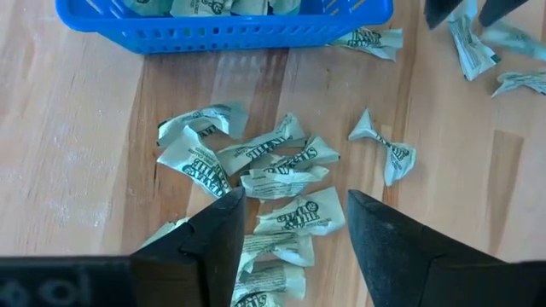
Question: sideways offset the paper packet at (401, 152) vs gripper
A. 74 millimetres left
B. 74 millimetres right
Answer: B

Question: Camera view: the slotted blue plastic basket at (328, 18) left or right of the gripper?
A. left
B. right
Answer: B

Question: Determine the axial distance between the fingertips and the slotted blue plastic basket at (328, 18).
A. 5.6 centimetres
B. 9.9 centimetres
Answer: A

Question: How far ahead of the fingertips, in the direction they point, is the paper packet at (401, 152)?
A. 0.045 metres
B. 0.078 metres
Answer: B

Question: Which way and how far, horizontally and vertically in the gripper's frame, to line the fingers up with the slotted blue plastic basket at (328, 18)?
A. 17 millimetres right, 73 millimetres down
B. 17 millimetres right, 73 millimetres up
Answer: B

